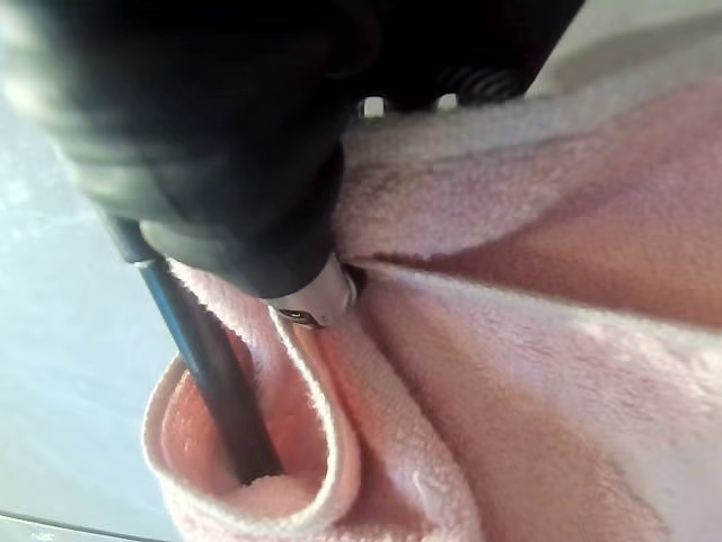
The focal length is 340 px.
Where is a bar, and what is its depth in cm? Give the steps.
Location: (209, 361)
Edges: (179, 351), (224, 328)
Size in the image = sqrt((224 - 179)^2 + (351 - 328)^2) = 51 px
Real size ≈ 1.8 cm
Depth = focal length * real size / size in the image = 340 * 1.8 / 51 = 12.0 cm
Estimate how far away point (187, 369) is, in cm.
13.3
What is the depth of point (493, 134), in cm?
10.2
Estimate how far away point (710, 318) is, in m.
0.119
